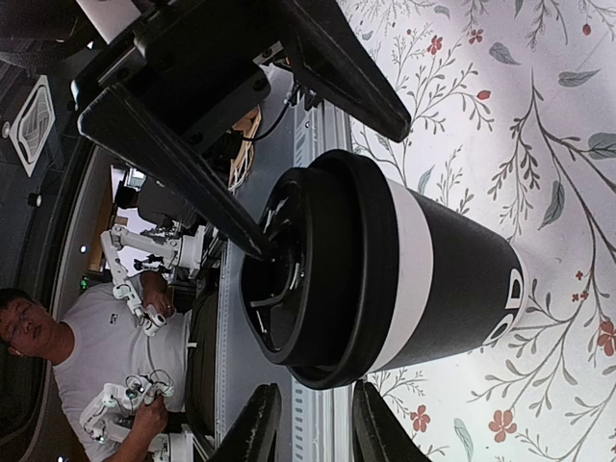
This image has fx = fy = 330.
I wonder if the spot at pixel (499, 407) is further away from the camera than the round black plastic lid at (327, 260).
Yes
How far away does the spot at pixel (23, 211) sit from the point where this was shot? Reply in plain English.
The depth is 319.0 cm.
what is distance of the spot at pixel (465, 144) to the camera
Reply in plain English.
It's about 19.7 cm away.
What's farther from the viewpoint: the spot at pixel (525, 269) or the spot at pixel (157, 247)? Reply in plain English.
The spot at pixel (157, 247) is deeper.
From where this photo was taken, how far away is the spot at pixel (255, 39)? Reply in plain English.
It's roughly 12.5 cm from the lens.
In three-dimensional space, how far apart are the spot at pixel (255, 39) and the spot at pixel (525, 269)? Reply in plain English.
Roughly 16.6 cm.
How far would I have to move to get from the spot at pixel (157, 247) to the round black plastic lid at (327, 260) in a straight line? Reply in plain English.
105.6 cm
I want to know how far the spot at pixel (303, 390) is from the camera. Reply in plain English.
Maybe 32.3 cm.
